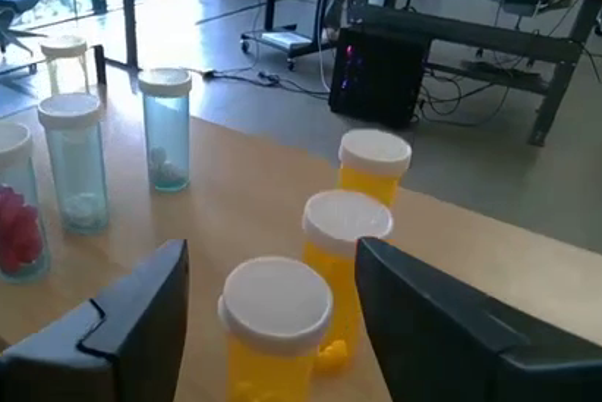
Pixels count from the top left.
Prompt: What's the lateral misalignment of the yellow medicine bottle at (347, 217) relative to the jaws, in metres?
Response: right: 0.022 m

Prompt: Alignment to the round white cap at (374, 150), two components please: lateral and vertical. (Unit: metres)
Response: right: 0.041 m, then up: 0.002 m

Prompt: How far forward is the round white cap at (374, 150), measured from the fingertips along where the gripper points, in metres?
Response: 0.074 m

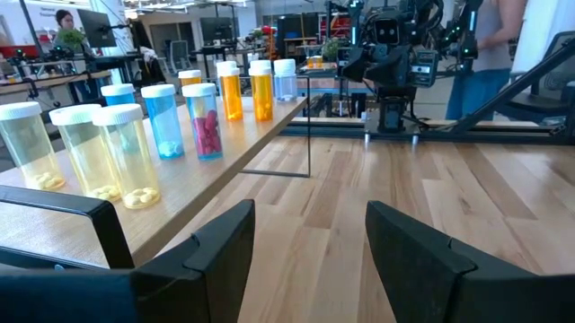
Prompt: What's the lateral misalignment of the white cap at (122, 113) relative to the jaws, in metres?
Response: left: 0.105 m

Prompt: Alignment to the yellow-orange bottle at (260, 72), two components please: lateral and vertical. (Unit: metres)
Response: left: 0.045 m, then up: 0.040 m

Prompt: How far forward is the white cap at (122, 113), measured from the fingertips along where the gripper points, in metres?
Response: 0.068 m

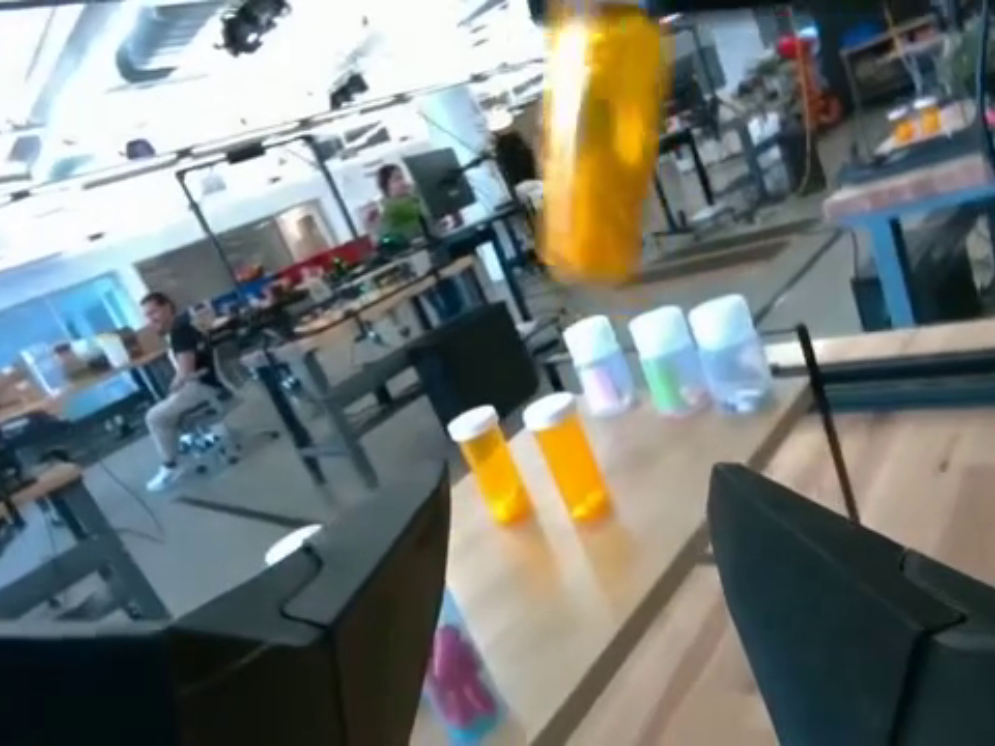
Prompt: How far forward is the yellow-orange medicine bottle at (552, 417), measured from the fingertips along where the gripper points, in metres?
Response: 0.198 m

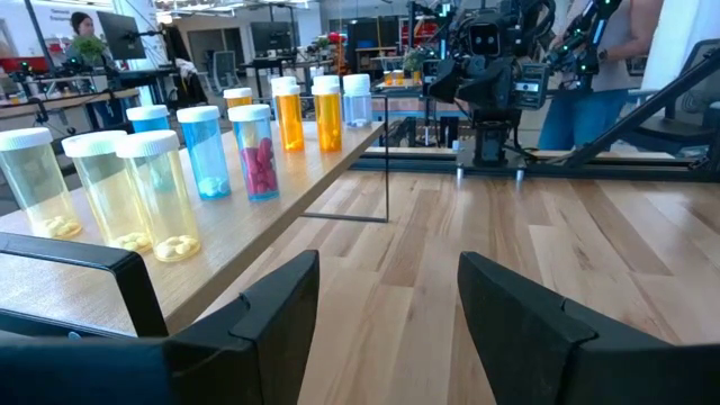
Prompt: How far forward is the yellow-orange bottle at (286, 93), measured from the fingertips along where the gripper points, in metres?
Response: 0.268 m

